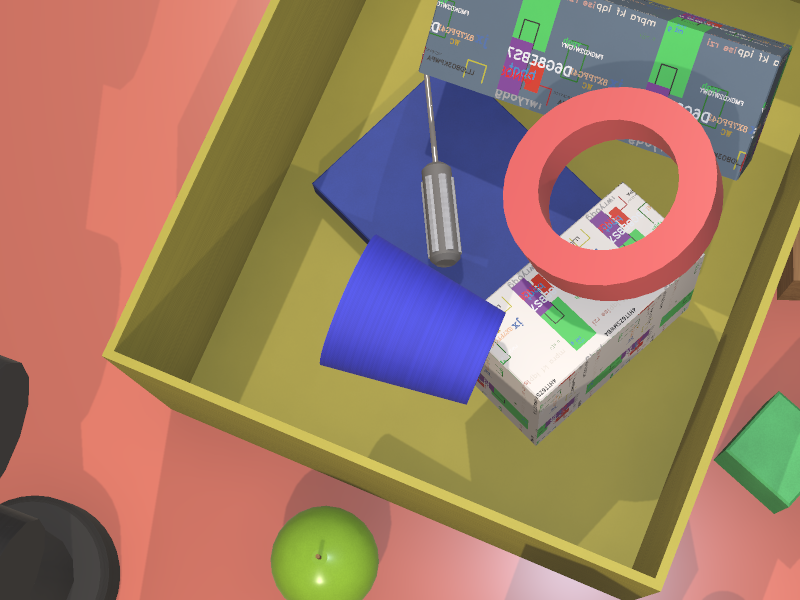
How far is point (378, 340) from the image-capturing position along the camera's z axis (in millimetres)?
733

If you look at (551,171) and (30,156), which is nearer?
(551,171)

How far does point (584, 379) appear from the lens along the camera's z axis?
0.807m

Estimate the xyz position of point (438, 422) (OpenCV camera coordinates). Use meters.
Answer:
(0.023, 0.075, 0.891)

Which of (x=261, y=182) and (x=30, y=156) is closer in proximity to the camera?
(x=261, y=182)

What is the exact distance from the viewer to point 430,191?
0.882m

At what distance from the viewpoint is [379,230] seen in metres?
0.900

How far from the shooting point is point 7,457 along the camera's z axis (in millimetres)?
644

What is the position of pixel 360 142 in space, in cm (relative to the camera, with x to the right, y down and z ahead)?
(-2.5, -9.8, 91.3)

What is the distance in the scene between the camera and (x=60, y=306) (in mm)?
925

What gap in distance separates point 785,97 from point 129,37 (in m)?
0.427

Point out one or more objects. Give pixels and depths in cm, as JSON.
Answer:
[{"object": "box", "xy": [611, 54], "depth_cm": 82.1}, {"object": "screwdriver", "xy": [439, 202], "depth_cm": 87.9}]

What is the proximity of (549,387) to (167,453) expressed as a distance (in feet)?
0.851

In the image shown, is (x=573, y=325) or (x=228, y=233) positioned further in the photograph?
(x=228, y=233)

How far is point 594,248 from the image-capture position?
80.6 cm

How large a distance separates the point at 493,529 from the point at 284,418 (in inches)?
7.41

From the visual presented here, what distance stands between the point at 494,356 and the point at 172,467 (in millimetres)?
233

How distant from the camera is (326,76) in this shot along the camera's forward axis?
3.072 feet
